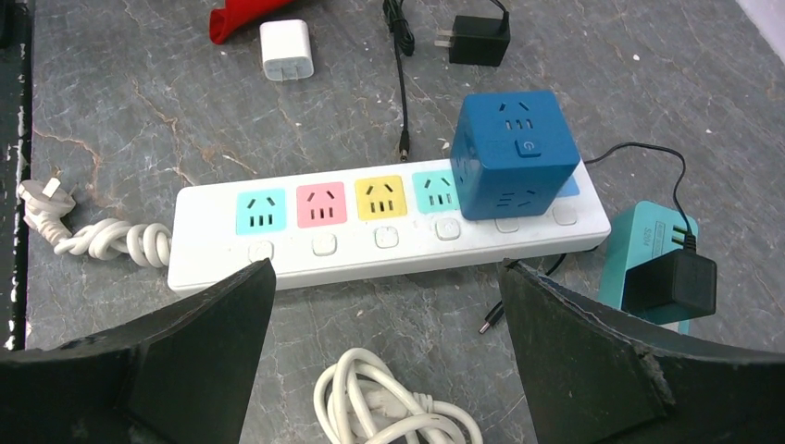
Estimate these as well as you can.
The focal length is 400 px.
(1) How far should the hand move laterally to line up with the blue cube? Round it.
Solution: 7 centimetres to the right.
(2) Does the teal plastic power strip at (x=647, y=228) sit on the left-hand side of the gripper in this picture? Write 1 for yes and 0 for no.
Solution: 0
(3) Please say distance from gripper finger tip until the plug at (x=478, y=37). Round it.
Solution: Roughly 28 centimetres.
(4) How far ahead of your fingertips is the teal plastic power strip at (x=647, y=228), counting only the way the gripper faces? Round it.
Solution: 10 centimetres.
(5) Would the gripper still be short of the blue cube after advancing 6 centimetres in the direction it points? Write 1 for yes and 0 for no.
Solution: 1
